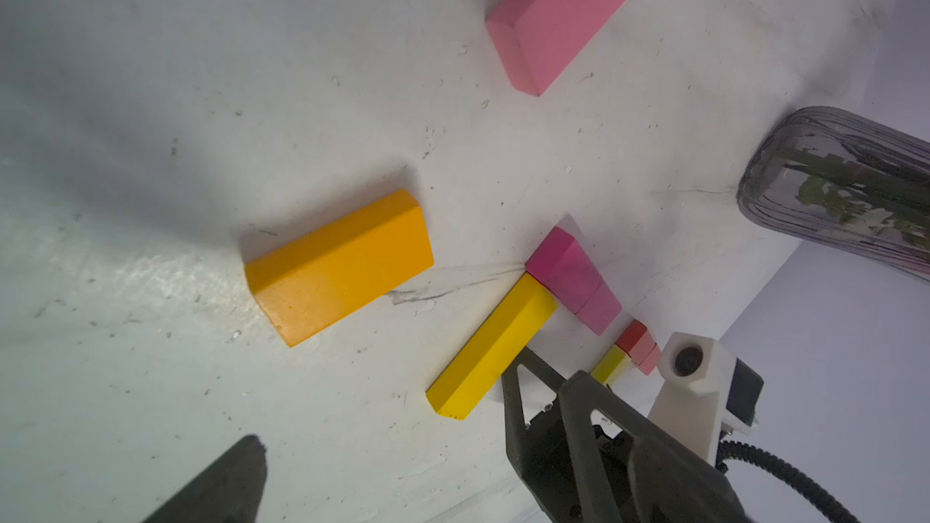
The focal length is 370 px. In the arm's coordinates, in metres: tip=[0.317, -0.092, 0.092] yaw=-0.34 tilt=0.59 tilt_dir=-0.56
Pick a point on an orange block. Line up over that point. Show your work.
Orange block: pixel (339, 265)
Where the gripper would land: (363, 314)
Error right in the picture ≈ -0.005 m
Error up in the picture ≈ 0.023 m
Picture right, in the arm's axes = (cos(yaw), sin(yaw)) = (cos(-0.34), sin(-0.34)) = (0.943, -0.333)
Picture up, in the arm's axes = (-sin(yaw), cos(yaw)) = (0.333, 0.943)
Move = error right × picture right + error up × picture up = -0.005 × (0.943, -0.333) + 0.023 × (0.333, 0.943) = (0.003, 0.023) m
Goal = tip + move = (0.317, -0.092) + (0.003, 0.023) = (0.320, -0.069) m
Distance to move = √(0.003² + 0.023²) = 0.023 m
Already lined up (within 0.02 m)? 0.023 ≥ 0.02, so no
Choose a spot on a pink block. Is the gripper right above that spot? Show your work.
Pink block: pixel (565, 0)
Where the gripper would land: (363, 314)
Error right in the picture ≈ 0.082 m
Error up in the picture ≈ 0.091 m
Picture right, in the arm's axes = (cos(yaw), sin(yaw)) = (cos(-0.34), sin(-0.34)) = (0.943, -0.333)
Picture up, in the arm's axes = (-sin(yaw), cos(yaw)) = (0.333, 0.943)
Move = error right × picture right + error up × picture up = 0.082 × (0.943, -0.333) + 0.091 × (0.333, 0.943) = (0.108, 0.059) m
Goal = tip + move = (0.317, -0.092) + (0.108, 0.059) = (0.425, -0.033) m
Distance to move = √(0.108² + 0.059²) = 0.123 m
Lined up (within 0.02 m)? 0.123 ≥ 0.02, so no
